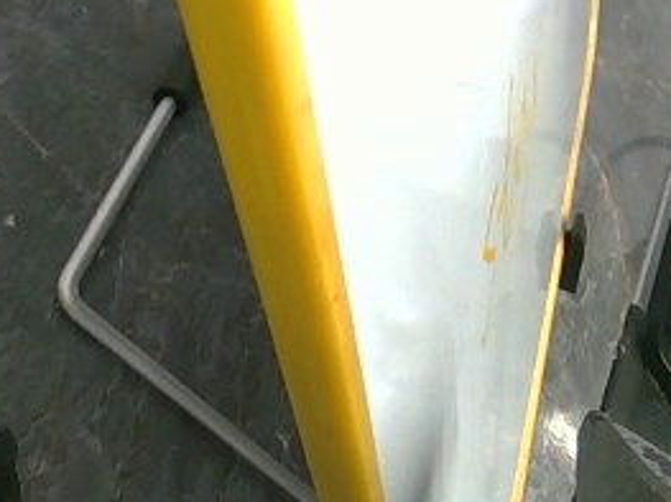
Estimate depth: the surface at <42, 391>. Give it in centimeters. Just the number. 22.5
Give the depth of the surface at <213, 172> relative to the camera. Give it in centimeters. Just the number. 29.3
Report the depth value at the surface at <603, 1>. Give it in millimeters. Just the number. 593
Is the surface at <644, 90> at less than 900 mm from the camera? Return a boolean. true
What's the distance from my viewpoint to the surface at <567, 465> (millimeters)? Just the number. 390
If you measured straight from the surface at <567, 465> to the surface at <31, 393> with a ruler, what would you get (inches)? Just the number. 9.3
